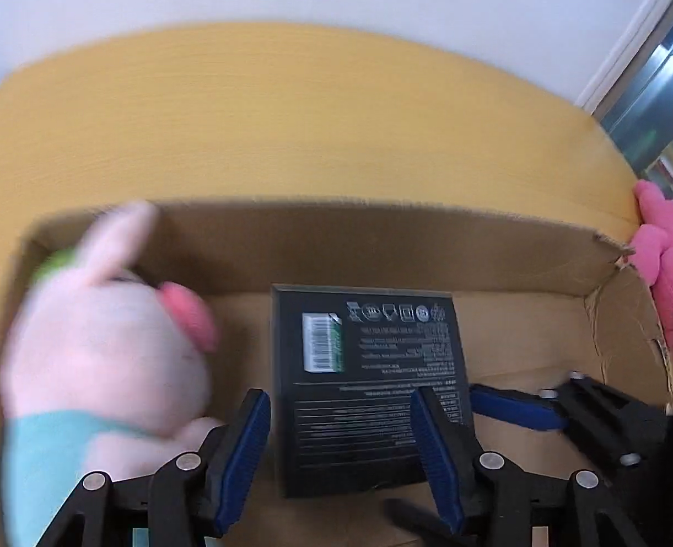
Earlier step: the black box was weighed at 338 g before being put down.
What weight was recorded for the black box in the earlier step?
338 g
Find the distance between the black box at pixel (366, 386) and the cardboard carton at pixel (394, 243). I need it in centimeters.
8.5cm
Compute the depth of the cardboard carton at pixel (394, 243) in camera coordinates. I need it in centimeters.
19.7cm
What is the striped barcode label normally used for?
being scanned to identify a product
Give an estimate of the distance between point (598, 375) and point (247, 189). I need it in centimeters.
35.8cm
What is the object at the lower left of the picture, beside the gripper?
a pink plush toy in teal
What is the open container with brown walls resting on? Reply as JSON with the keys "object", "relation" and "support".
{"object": "cardboard box", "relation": "on", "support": "wooden table"}
